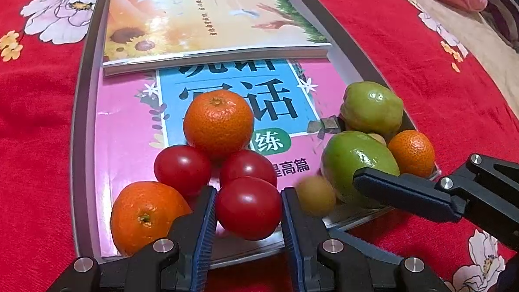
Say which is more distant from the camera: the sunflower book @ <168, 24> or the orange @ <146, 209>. The sunflower book.
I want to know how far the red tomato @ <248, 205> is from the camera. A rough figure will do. 10 cm.
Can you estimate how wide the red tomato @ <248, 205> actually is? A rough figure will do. 3 cm.
